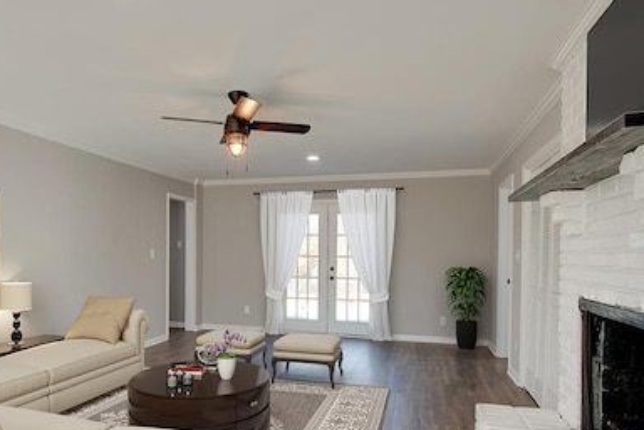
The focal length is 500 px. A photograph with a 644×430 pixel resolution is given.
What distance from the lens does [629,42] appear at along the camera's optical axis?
87.5 inches

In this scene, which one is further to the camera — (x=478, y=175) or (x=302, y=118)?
(x=478, y=175)

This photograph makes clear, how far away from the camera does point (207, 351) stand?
11.9 feet

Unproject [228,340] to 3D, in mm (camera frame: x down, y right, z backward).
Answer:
(1040, -781, -3972)

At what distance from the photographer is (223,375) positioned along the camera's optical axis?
324 cm

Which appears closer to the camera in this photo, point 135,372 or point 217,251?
point 135,372

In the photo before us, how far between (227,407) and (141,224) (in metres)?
4.00

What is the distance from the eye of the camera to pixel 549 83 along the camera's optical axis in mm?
3816

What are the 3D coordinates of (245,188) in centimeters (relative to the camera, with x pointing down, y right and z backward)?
(-40, -126, -792)

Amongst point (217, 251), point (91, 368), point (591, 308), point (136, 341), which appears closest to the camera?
point (591, 308)

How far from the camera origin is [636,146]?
184 centimetres

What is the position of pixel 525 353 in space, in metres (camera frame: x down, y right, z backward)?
(1.31, 1.86, -4.86)

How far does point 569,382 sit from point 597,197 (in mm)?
986

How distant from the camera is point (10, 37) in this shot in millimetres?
2677

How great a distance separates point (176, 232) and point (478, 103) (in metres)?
5.57

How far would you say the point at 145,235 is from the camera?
20.9 ft

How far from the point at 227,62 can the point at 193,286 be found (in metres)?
5.32

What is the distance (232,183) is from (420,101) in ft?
14.3

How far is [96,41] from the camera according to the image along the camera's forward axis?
2774 mm

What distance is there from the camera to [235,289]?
25.9ft

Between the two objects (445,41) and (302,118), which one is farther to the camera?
(302,118)

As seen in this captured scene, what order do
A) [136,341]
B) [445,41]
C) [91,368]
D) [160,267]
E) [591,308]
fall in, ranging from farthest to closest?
1. [160,267]
2. [136,341]
3. [91,368]
4. [445,41]
5. [591,308]

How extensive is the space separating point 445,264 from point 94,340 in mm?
4953
